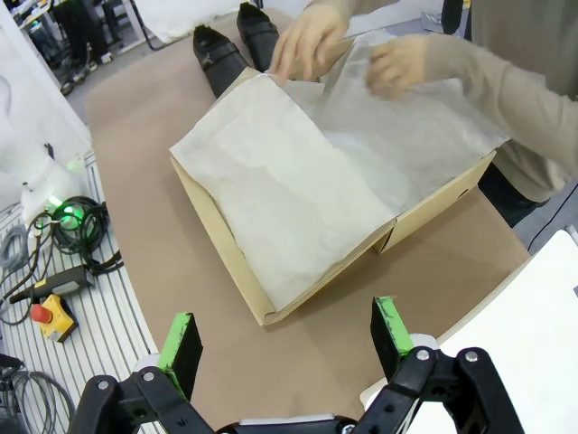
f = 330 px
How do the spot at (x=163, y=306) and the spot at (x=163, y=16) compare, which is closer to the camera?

spot at (x=163, y=306)

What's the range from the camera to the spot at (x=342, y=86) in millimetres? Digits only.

544

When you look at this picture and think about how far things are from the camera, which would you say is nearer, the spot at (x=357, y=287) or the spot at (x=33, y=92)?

spot at (x=357, y=287)

